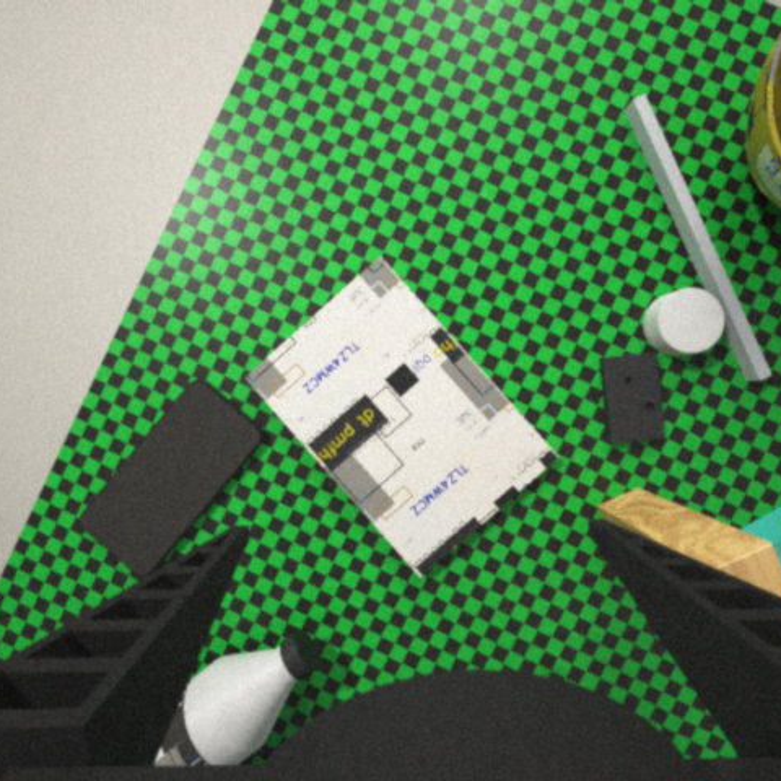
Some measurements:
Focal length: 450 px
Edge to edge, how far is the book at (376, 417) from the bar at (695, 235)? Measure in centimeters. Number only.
16
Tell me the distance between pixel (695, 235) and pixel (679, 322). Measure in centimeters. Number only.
7
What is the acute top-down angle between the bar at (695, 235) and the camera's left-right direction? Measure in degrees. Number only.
66
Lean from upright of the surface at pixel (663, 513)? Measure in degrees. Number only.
0
